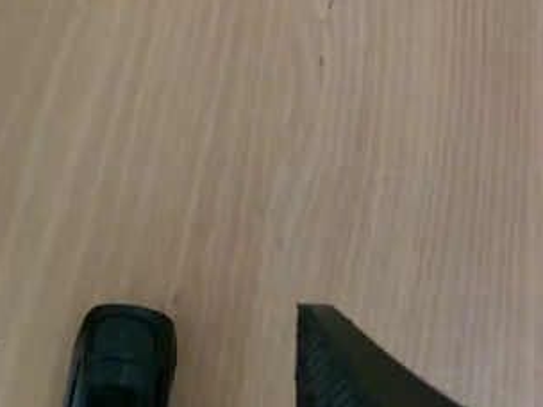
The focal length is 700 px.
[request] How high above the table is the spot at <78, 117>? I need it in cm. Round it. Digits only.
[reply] 0
